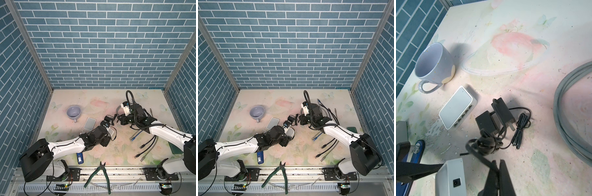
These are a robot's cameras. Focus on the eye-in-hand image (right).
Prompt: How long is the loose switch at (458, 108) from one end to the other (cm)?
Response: ~10.7 centimetres

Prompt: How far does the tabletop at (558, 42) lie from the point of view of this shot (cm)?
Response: ~26.2 centimetres

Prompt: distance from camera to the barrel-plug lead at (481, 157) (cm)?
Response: ~8.8 centimetres

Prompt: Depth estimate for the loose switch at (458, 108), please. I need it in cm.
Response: ~29.6 centimetres

